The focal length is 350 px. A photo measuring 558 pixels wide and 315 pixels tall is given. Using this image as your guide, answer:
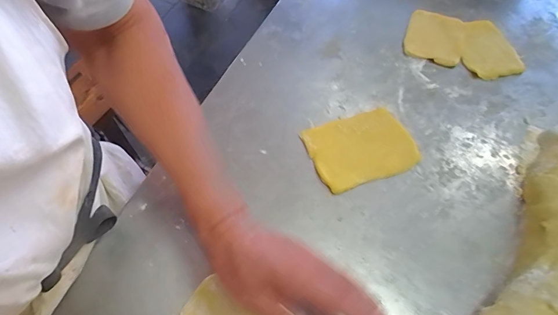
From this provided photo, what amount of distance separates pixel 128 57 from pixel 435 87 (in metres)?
0.466

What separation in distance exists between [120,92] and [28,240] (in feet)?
0.495

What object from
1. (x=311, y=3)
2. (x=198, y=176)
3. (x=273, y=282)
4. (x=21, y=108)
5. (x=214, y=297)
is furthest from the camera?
(x=311, y=3)

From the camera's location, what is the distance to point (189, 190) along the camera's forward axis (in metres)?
0.323

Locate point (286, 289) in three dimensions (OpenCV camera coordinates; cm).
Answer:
(0.6, 10.6, 27.9)

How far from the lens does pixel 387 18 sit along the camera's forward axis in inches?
25.55

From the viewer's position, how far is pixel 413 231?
42.8 centimetres

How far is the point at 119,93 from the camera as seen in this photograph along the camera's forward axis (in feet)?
1.090

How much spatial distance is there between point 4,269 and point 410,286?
1.238 feet

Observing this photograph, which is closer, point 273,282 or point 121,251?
point 273,282

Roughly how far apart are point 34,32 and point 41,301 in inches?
9.79

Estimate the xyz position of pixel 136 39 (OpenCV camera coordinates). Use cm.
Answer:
(-13.5, -11.1, 32.6)

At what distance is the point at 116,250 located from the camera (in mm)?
402

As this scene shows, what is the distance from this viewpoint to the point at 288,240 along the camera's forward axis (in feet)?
1.030

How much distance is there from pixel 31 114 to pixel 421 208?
41.8cm

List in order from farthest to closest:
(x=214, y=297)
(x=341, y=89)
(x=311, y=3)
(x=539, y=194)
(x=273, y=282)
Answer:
(x=311, y=3) → (x=341, y=89) → (x=539, y=194) → (x=214, y=297) → (x=273, y=282)

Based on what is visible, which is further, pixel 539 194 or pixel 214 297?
pixel 539 194

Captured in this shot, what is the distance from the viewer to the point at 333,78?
0.572 meters

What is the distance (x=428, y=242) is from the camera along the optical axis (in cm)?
41.9

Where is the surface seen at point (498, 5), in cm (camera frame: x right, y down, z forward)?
(47.4, -32.8, 74.7)

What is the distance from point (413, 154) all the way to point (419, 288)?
0.182 meters

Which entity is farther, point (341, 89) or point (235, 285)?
point (341, 89)

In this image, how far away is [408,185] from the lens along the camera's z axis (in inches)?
18.22
